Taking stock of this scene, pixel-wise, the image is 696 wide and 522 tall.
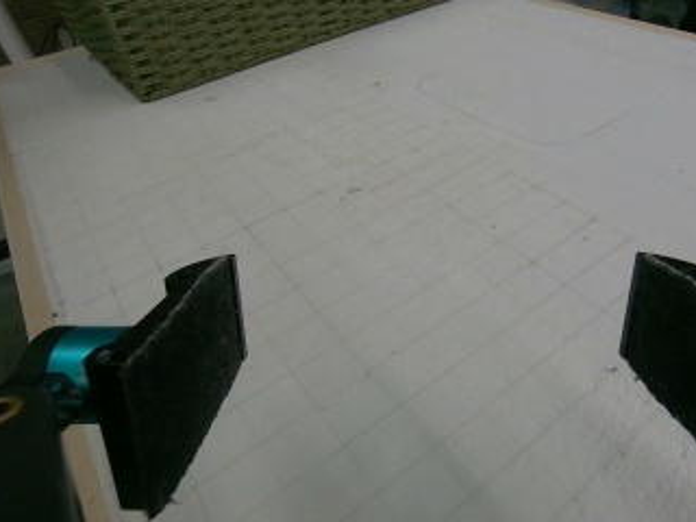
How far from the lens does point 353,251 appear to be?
237 millimetres

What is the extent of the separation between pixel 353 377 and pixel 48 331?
12.2cm

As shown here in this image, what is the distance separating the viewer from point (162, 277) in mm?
241

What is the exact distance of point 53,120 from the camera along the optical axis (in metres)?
0.396

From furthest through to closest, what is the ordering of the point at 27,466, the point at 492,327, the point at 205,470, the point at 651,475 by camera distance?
the point at 492,327, the point at 205,470, the point at 651,475, the point at 27,466

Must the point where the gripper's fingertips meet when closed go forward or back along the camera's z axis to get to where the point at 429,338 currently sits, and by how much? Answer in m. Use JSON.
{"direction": "forward", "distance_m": 0.082}

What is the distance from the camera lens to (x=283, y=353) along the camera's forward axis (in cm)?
19.7

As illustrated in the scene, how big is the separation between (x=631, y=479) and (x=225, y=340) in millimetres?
135

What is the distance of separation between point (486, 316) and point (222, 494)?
120mm

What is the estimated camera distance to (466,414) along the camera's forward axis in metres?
0.167

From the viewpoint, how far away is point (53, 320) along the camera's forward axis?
22.9 centimetres

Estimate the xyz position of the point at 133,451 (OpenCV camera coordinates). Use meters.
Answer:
(-0.029, 0.026, 0.066)

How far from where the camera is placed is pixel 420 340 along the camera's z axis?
0.193 m

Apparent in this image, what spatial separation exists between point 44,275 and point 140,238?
0.162 feet

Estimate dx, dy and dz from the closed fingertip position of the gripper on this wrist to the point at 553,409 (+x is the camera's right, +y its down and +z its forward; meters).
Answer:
(0.057, 0.045, 0.052)

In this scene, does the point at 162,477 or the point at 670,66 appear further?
the point at 670,66

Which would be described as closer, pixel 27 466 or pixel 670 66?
pixel 27 466

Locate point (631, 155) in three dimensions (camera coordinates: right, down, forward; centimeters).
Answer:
(16.8, -6.2, 26.6)

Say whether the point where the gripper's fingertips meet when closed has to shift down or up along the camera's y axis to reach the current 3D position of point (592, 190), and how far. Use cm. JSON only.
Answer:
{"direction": "up", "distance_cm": 4.7}

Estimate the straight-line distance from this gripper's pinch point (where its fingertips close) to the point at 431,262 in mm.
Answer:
116

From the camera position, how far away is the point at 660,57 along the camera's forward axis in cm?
35.5

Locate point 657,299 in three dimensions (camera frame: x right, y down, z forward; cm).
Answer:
(5.9, 0.7, 8.5)

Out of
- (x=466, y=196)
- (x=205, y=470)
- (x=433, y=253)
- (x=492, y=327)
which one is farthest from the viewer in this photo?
(x=466, y=196)

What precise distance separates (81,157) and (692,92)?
43.0 centimetres

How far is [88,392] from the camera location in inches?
2.77

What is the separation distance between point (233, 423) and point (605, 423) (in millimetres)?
133
